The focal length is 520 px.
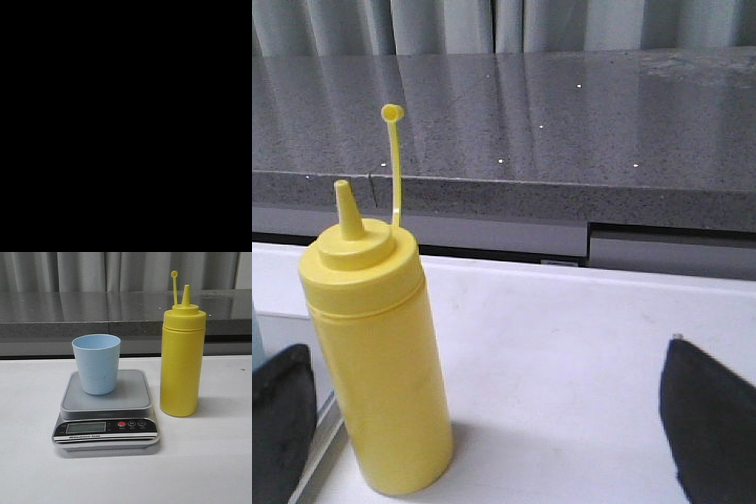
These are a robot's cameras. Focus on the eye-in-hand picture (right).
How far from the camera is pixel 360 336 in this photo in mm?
257

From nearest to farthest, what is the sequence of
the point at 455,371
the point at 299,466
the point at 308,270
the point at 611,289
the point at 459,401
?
the point at 299,466 → the point at 308,270 → the point at 459,401 → the point at 455,371 → the point at 611,289

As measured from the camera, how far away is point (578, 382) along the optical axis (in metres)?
0.40

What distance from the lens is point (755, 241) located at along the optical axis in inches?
19.64

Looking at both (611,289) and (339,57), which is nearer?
(611,289)

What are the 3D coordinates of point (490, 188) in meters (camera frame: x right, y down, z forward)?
(-0.013, -0.062, 0.504)

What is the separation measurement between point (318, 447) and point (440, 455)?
80 millimetres

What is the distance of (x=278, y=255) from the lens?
23.41 inches

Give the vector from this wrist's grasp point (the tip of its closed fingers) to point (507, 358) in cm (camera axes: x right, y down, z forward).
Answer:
(0.4, 5.9, 31.1)

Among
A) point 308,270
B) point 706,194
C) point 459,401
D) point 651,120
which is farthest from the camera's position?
point 651,120

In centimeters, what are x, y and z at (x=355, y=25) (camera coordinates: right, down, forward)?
(-32.7, -49.7, 112.3)

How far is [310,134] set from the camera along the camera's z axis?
66.8 cm

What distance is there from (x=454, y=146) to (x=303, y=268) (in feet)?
1.20

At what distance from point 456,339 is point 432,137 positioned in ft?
0.91

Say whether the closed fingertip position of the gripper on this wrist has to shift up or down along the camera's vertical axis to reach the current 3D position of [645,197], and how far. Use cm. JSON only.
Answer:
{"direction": "up", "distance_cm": 7.8}

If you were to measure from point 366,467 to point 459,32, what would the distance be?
929 mm

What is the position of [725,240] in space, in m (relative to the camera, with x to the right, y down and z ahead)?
(0.211, -0.012, 0.504)

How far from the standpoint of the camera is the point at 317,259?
0.26 m

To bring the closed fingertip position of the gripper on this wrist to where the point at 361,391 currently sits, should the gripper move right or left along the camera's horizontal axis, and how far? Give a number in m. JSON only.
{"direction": "left", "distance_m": 0.075}

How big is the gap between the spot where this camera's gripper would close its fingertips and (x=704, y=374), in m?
0.04

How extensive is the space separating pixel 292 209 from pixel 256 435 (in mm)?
551

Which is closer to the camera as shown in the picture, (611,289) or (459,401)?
(459,401)

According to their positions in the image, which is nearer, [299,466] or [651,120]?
[299,466]

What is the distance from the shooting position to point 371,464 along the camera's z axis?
31.3 centimetres

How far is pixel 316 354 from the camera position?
39.0cm

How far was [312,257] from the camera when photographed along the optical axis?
0.26 metres

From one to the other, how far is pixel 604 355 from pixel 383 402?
0.666 ft
